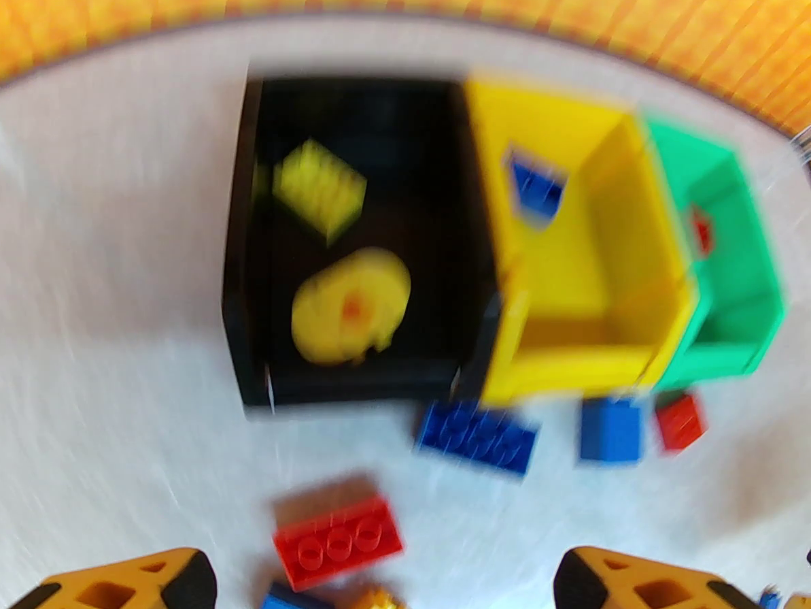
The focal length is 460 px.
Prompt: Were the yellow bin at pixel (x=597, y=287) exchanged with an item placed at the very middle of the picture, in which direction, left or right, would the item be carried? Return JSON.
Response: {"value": "right"}

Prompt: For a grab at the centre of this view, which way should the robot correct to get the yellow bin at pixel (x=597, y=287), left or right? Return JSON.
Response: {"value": "right"}

